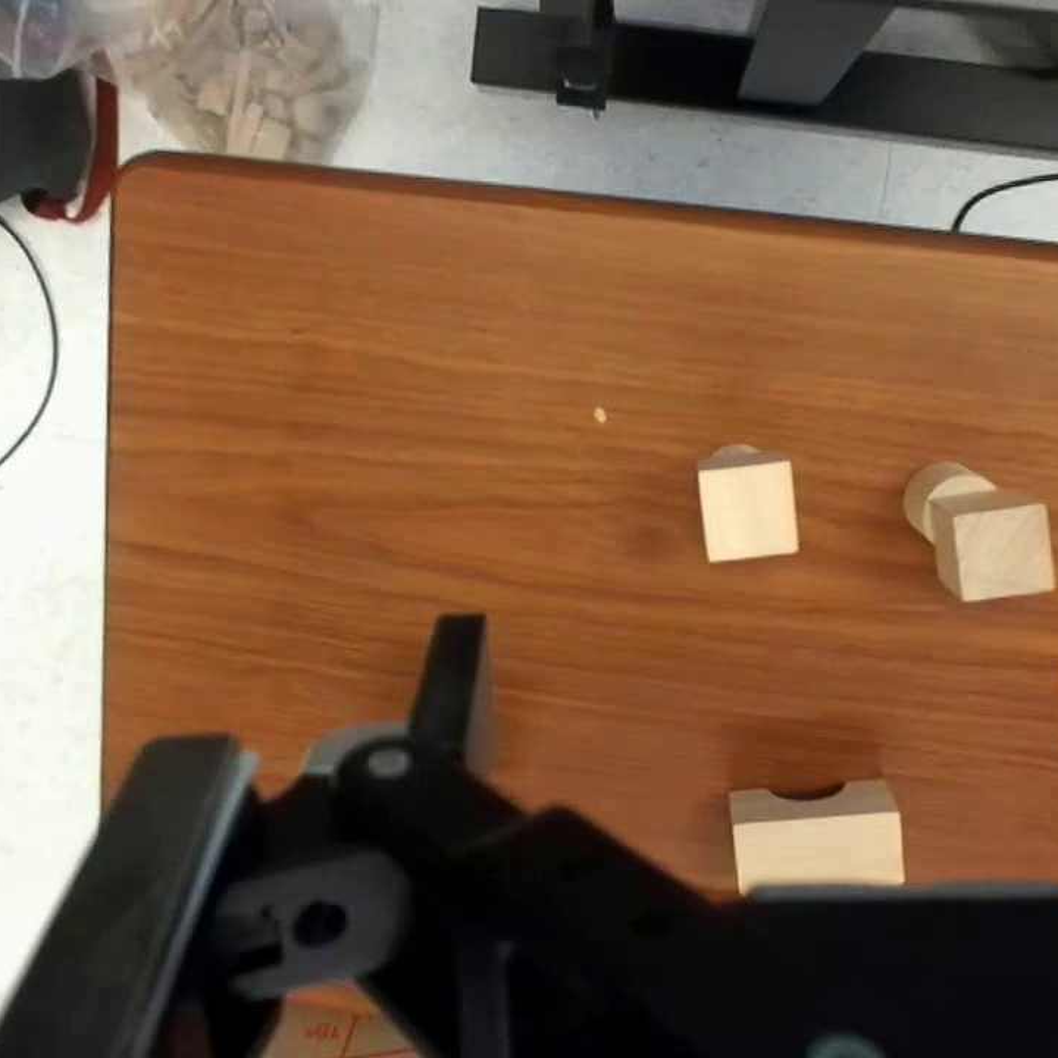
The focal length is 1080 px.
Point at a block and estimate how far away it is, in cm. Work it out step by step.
Location: (810, 842)
Opposite edges: (733, 844), (900, 831)
Apparent span = sqrt((900 - 733)**2 + (844 - 831)**2) = 168 px
Physical span ~ 6.3 cm
Distance from the camera = focal length * physical span / apparent span = 1080 * 6.3 / 168 = 40.5 cm
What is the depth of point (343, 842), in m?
0.11
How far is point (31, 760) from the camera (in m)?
1.29
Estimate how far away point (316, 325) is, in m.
0.41
